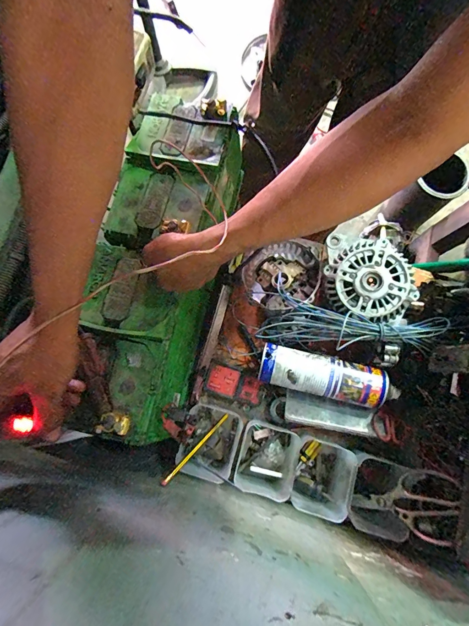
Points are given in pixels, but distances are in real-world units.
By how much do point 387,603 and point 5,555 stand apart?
364 mm

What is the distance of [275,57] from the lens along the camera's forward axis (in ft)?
2.070

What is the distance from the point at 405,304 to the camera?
1.744ft

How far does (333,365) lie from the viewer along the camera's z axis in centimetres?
54.0

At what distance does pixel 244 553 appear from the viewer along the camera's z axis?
345 mm

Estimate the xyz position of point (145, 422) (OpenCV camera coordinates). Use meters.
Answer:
(-0.130, 0.160, 0.495)

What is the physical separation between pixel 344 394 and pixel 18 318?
1.528ft

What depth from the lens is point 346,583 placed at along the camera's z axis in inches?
14.27

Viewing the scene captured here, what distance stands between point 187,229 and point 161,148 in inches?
6.99

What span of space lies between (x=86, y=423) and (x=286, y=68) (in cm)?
69.7

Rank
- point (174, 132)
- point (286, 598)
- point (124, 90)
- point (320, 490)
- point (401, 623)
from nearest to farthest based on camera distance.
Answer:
point (124, 90)
point (286, 598)
point (401, 623)
point (320, 490)
point (174, 132)

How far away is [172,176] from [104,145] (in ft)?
1.087

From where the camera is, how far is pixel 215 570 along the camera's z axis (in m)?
0.300

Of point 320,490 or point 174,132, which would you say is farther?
point 174,132

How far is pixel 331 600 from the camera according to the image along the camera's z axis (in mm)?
307

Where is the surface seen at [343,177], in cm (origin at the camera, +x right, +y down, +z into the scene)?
(9.6, -11.9, 30.0)

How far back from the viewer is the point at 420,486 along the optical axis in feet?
1.652

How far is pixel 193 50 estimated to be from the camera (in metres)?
1.237

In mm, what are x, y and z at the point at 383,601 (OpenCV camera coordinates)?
(155, 302, 356)

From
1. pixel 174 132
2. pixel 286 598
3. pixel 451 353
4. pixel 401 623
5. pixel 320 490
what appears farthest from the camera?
pixel 174 132

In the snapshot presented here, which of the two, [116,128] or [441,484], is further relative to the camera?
[441,484]

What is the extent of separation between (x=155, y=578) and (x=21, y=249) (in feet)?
1.176

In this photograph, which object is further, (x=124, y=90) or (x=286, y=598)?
(x=286, y=598)
